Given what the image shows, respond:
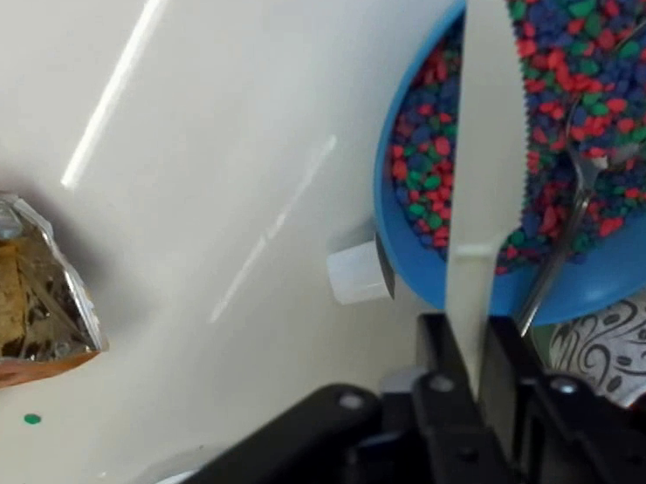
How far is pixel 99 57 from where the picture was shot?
26.4 cm

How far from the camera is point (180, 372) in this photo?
0.381m

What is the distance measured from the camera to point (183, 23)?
0.863 ft

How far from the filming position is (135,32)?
262 millimetres

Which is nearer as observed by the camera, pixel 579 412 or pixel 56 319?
pixel 579 412

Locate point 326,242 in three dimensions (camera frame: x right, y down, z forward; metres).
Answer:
(0.002, 0.001, 0.343)

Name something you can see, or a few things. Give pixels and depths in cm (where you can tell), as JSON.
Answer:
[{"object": "white plastic knife", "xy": [484, 129]}, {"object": "metal spoon", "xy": [582, 181], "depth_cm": 26.3}]

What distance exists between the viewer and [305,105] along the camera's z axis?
0.295 metres

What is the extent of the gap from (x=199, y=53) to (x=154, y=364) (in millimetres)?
185

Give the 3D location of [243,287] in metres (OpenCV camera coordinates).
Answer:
(-0.043, 0.025, 0.351)

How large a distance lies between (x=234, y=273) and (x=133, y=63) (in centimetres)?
12.1

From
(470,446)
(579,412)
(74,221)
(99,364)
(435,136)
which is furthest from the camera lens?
(99,364)

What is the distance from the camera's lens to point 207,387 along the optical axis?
0.394m

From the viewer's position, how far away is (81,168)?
29.2 centimetres

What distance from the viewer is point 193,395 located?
1.297ft

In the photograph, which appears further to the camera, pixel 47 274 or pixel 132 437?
pixel 132 437

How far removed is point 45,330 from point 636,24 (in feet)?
0.851

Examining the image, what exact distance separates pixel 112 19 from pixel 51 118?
0.050m
